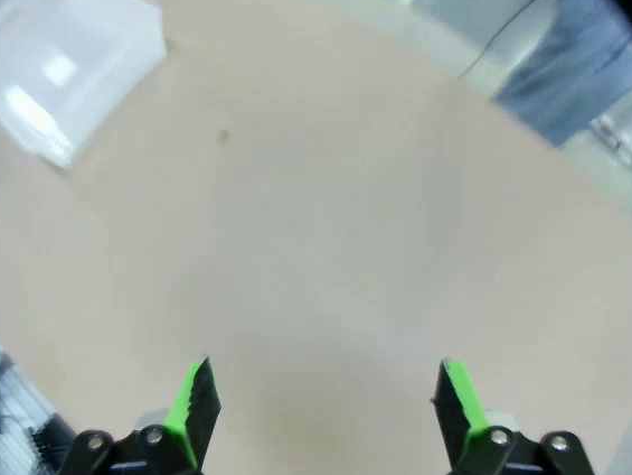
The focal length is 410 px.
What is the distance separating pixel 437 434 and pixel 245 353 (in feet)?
0.673

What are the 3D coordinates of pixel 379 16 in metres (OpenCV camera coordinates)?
(0.266, -0.945, 1.554)

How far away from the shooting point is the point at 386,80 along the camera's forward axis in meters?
0.458

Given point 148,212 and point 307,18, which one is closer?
point 148,212

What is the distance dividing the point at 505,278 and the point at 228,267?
0.942 feet

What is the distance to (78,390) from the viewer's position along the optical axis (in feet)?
1.179

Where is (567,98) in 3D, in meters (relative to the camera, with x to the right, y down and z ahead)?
(0.503, -0.285, 0.679)

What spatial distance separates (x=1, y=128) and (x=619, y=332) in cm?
84.6

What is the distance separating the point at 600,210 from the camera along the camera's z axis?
0.427m

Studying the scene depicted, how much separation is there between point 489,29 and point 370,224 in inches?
65.28

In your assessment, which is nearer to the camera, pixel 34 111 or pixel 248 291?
pixel 248 291

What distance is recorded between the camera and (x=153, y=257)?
0.397 meters

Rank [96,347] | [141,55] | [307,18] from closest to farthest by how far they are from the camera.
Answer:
[96,347]
[141,55]
[307,18]

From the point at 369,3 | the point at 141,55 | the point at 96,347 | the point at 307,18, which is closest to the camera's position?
the point at 96,347

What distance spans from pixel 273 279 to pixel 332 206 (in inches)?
3.74

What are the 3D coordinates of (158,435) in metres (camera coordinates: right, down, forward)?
(-0.041, 0.050, 0.091)

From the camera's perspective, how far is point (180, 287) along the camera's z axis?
39.0 centimetres

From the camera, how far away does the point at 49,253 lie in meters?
0.395

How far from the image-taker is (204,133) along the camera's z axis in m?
0.433

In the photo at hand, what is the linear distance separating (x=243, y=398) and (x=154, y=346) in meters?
0.102

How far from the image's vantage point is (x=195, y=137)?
0.432 m

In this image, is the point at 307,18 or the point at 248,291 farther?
the point at 307,18

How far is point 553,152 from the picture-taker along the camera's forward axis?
444mm
